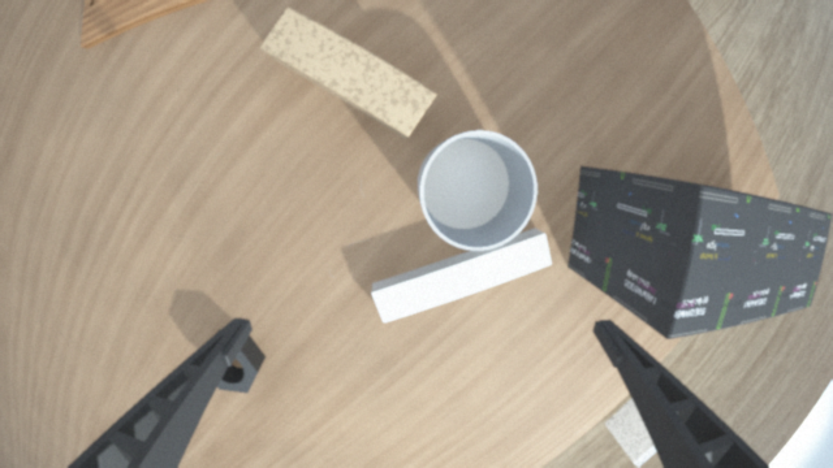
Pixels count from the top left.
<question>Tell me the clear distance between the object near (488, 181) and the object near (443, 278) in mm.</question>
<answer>Approximately 11 millimeters</answer>
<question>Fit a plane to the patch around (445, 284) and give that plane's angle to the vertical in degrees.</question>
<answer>Approximately 90°</answer>
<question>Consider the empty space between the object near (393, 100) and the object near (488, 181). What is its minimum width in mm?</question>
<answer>Approximately 12 millimeters</answer>
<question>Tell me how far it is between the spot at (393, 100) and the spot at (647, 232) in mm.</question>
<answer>Approximately 114 millimeters</answer>
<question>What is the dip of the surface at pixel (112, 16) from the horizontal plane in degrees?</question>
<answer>Approximately 0°</answer>
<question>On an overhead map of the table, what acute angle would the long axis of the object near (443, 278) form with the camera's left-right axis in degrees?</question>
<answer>Approximately 18°</answer>
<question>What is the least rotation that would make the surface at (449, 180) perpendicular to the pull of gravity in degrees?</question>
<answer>Approximately 0°</answer>
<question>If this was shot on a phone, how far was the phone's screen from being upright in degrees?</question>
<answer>Approximately 76°</answer>
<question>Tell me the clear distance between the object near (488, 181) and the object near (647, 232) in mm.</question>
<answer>Approximately 40 millimeters</answer>
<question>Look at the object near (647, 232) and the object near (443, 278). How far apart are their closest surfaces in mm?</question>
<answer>Approximately 17 millimeters</answer>
